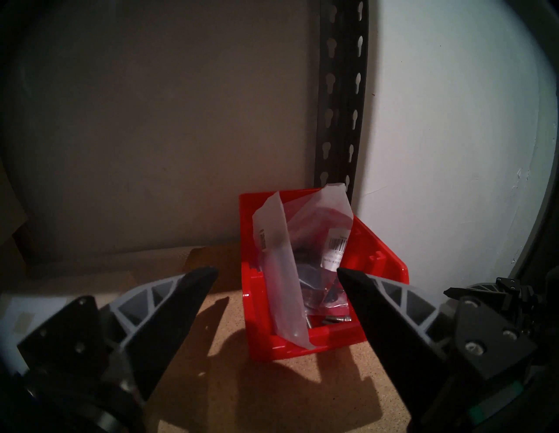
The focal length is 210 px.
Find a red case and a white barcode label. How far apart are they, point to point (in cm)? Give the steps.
Red case: at (365, 254), depth ≈ 16.3 cm
White barcode label: at (336, 241), depth ≈ 15.2 cm
Difference in the image plane ≈ 2.9 cm
Depth difference = 16.3 − 15.2 = 1.1 cm
Distance = √(difference in the image plane² + depth difference²) = √(2.9² + 1.1²) = 3.1 cm
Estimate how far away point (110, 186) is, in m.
0.235
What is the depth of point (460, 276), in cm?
53.9
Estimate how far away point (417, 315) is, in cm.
7.3
